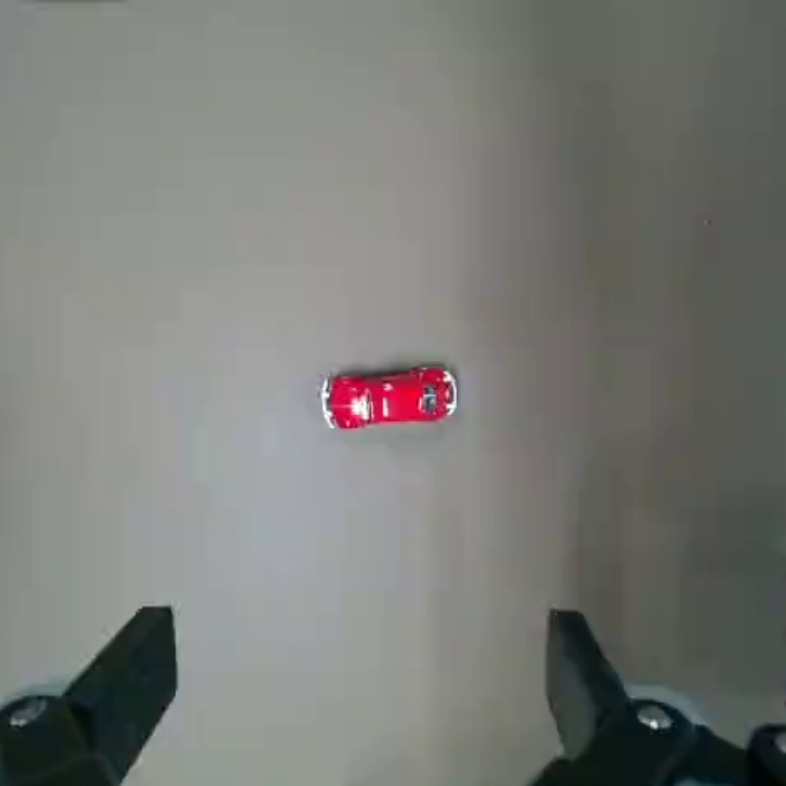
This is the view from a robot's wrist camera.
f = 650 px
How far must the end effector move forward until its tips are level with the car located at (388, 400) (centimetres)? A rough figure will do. roughly 40cm
